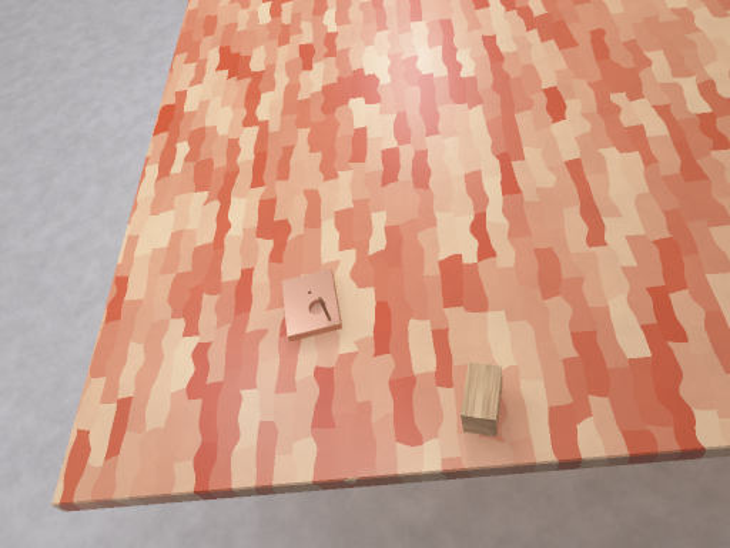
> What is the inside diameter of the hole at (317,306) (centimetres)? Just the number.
2.3
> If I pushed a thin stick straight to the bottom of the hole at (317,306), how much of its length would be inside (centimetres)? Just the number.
0.9
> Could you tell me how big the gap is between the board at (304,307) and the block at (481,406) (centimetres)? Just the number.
17.3
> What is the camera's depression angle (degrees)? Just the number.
53
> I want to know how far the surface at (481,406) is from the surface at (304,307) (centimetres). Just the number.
26.7
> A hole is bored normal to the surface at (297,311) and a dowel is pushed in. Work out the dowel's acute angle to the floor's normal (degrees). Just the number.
0
